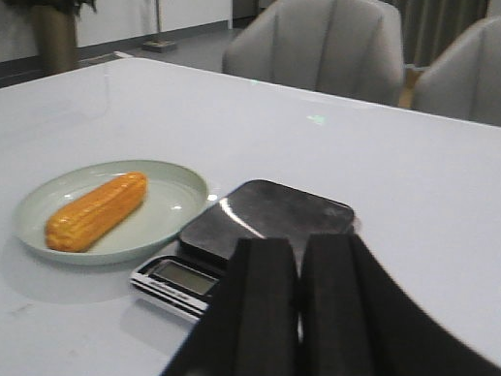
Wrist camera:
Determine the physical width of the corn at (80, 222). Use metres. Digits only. 0.043
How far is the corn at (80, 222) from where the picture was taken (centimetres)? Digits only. 45.8
